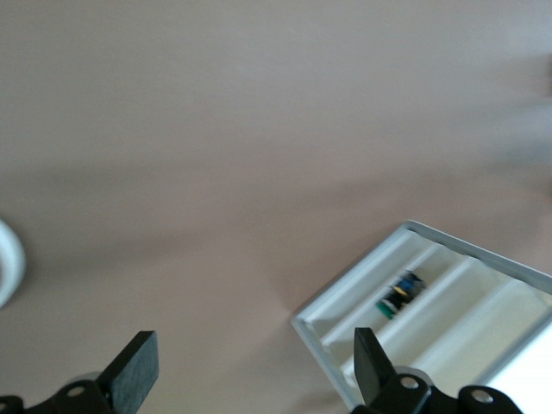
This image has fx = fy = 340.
<question>Estimate the camera's range to the button at (398,294). Give it in inches. No need to be exact. Return JSON.</question>
<answer>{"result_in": 20}</answer>
<question>Say which is more distant from the camera: the spot at pixel (497,383) or the spot at pixel (123,380). Return JSON.</question>
<answer>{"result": "spot at pixel (497,383)"}</answer>
<question>The spot at pixel (512,312): less than 40 inches from camera? Return JSON.</question>
<answer>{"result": true}</answer>
<question>Find out if the spot at pixel (424,66) is farther than 10 inches from the camera
Return JSON.</question>
<answer>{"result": true}</answer>
